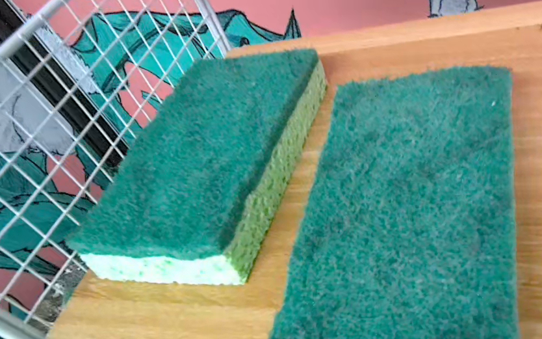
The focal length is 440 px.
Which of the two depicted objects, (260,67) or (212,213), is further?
(260,67)

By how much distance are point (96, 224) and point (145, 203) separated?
19 millimetres

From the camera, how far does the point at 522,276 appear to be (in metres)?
0.117

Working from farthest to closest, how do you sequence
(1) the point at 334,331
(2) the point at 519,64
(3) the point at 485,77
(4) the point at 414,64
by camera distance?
(4) the point at 414,64 > (2) the point at 519,64 > (3) the point at 485,77 > (1) the point at 334,331

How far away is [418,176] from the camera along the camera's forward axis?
0.458 feet

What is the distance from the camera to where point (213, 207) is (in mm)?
172

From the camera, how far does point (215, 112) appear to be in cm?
21.7

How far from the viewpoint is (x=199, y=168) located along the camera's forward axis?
192 mm

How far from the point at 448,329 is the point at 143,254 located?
11.9 centimetres

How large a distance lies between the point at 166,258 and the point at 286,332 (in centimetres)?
6.9

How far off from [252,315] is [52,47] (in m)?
0.619

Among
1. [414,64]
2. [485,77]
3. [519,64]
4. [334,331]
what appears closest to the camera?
[334,331]

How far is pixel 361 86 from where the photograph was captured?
0.609 ft

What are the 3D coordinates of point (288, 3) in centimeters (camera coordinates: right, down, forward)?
(2.4, -14.8, 48.1)

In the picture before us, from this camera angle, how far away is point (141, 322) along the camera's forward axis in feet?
0.584

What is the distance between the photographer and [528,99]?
169mm

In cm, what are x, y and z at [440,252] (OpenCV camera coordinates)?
(4.7, 2.1, 11.6)

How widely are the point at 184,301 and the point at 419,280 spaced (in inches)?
3.84

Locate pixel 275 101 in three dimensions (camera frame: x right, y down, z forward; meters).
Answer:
(0.004, -0.026, 0.205)

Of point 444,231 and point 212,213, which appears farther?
point 212,213

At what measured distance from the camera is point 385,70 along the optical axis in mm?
226

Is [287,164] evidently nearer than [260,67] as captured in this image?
Yes

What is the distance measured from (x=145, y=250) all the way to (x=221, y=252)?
0.031 m
